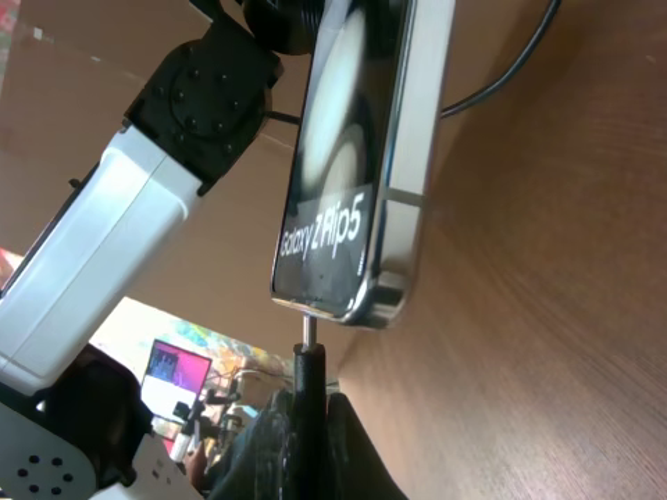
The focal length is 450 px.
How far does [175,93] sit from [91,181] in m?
0.070

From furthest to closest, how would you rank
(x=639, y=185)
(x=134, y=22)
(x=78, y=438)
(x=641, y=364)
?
(x=134, y=22), (x=639, y=185), (x=641, y=364), (x=78, y=438)

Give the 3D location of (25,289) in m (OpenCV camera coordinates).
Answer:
(-0.181, 0.023, 0.258)

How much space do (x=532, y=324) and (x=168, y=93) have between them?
0.370 metres

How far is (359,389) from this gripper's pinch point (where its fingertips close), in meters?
0.718

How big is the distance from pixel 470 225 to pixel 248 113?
0.447 metres

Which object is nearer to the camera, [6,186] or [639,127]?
[639,127]

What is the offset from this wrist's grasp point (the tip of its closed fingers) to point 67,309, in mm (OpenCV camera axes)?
(-156, 1, 168)

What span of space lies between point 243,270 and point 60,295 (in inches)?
23.06

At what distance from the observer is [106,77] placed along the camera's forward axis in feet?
2.365

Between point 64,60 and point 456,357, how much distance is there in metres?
0.746

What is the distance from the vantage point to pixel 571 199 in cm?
44.7

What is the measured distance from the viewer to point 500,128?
0.646 m

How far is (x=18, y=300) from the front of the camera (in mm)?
259

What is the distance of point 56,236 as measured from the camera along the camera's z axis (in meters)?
0.252

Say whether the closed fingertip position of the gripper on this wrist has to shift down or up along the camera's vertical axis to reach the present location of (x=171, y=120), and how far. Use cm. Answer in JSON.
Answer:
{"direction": "up", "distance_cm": 10.4}

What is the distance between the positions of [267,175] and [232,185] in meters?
0.064

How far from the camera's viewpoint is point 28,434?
0.271 metres

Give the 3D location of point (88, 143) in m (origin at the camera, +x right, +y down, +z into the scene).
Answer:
(-0.420, -0.182, 0.754)

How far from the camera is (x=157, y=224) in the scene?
25.5 cm

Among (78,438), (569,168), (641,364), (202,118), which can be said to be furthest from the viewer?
(569,168)

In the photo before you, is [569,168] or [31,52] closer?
[569,168]

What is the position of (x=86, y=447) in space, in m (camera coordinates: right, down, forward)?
(-0.160, 0.128, 0.285)

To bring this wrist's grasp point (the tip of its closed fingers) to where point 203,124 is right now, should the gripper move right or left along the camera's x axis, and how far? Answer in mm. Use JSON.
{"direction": "left", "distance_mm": 66}

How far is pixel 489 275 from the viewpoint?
1.740 ft

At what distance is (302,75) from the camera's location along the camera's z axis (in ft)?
2.213

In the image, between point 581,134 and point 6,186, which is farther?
point 6,186
